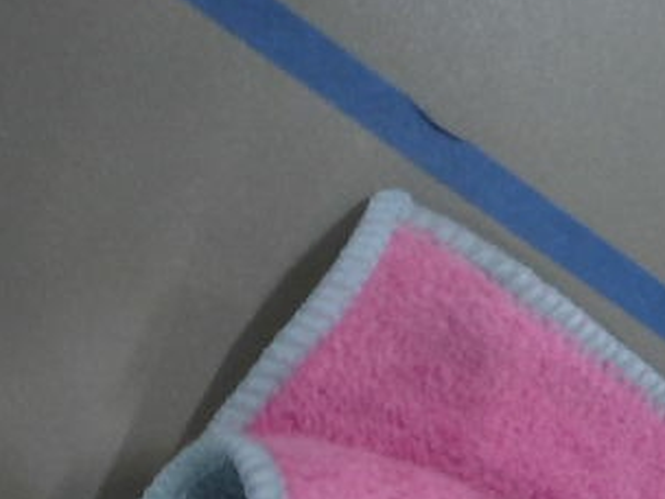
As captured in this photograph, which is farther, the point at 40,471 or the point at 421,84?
the point at 421,84

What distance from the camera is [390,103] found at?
7.45 inches

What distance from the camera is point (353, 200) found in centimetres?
18.7

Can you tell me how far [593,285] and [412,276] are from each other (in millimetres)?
44

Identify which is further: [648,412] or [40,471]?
[648,412]

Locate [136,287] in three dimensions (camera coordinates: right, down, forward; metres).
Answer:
(-0.033, 0.006, 0.174)

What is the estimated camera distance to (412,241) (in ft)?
0.609

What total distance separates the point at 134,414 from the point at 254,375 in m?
0.021

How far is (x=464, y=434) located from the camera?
20.0 cm

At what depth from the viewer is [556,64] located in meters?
0.203

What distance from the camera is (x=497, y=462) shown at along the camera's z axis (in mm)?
203

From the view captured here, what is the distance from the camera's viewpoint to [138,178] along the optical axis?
17.2 cm

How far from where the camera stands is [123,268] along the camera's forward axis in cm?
17.3

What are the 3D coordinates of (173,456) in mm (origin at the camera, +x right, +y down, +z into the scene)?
(-27, 35, 178)

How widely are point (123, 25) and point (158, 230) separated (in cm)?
3.5

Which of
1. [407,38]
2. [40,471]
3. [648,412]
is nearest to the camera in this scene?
[40,471]

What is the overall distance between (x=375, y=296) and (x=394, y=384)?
0.064ft

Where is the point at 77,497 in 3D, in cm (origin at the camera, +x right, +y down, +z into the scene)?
(-4.2, 4.1, 17.2)

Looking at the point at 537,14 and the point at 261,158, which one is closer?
the point at 261,158

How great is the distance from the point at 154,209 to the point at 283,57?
0.036 m

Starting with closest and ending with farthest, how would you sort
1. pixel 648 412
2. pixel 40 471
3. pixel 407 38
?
1. pixel 40 471
2. pixel 407 38
3. pixel 648 412

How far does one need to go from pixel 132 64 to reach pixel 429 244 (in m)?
0.062

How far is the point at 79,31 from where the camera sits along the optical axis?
167 millimetres
